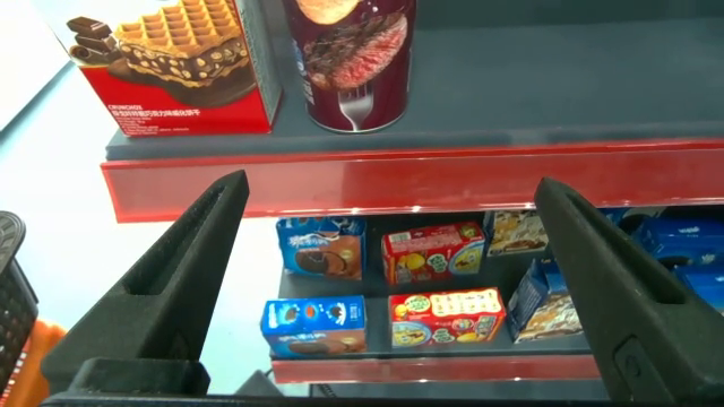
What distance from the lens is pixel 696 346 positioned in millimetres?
68

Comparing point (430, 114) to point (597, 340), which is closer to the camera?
point (597, 340)

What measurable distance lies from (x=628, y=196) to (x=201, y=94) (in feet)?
0.871

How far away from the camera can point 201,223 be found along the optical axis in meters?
0.098

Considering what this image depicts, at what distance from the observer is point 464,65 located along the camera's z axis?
0.882 feet

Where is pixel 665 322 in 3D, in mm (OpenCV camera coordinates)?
(60, 23, 72)

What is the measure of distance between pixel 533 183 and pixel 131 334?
222 millimetres

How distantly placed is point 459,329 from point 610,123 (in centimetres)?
30.5

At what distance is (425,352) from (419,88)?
1.128 feet

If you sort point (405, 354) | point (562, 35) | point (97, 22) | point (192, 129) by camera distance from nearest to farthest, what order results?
1. point (97, 22)
2. point (192, 129)
3. point (562, 35)
4. point (405, 354)

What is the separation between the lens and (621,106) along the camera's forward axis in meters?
0.232

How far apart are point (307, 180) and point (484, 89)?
13.4 centimetres

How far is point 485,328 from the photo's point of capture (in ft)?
1.479

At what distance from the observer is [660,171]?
22.3cm

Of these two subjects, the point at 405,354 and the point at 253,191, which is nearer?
the point at 253,191

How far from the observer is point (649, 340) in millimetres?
74

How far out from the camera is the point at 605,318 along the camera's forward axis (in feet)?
0.289

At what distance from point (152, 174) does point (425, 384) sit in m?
0.443

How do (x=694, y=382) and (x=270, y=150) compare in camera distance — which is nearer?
(x=694, y=382)

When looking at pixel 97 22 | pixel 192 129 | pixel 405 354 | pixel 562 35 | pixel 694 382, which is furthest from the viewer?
pixel 405 354

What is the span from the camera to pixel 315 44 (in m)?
0.185

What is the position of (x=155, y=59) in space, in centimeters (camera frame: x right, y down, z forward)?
(-10.6, -7.6, 18.8)

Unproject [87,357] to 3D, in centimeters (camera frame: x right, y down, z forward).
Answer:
(-4.8, 2.6, 6.4)
